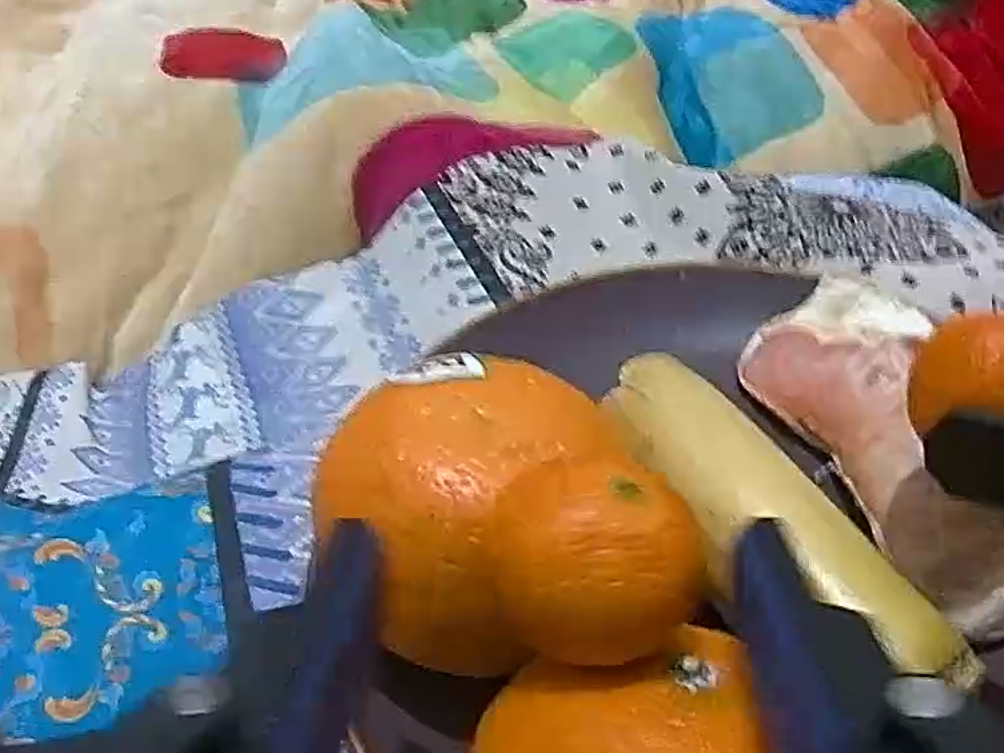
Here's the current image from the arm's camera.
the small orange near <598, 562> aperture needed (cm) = 3
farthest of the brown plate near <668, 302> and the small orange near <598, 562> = brown plate
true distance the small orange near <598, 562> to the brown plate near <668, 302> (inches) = 6
